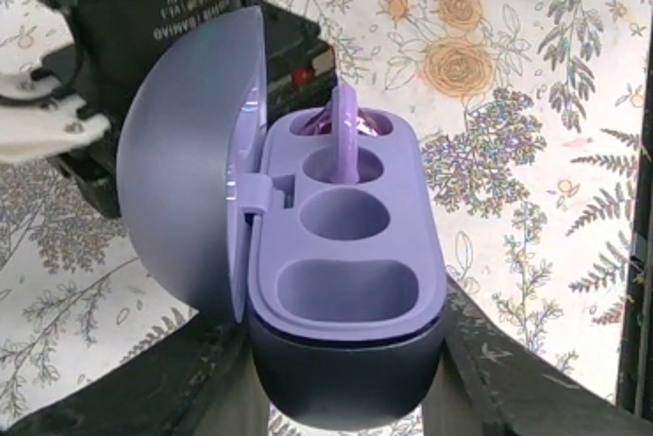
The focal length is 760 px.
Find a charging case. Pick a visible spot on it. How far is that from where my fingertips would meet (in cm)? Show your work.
Where the fingertips would meet: pixel (345, 285), depth ≈ 14.9 cm
Charging case: pixel (299, 253), depth ≈ 10.6 cm
Forward = object depth - fingertip depth = 10.6 - 14.9 = -4.3 cm
Right of the fingertips ≈ -0.6 cm
Down from the fingertips ≈ -1.0 cm
Total distance = √(forward² + right² + down²) = √((-4.3)² + (-0.6)² + (-1.0)²) = 4.5 cm
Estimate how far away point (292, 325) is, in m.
0.098
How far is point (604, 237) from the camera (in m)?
0.395
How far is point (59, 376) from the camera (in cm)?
35.0
